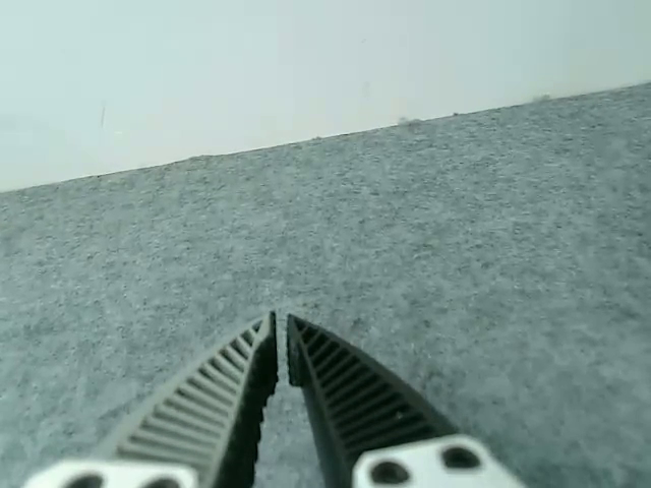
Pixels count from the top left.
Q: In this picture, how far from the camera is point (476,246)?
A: about 269 millimetres
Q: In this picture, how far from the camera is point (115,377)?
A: about 230 millimetres
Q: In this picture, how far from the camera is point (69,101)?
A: about 381 millimetres
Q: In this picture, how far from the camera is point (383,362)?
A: about 214 millimetres
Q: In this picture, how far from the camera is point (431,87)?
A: about 396 millimetres
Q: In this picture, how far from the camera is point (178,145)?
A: about 408 millimetres
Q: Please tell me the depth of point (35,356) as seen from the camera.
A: about 250 millimetres
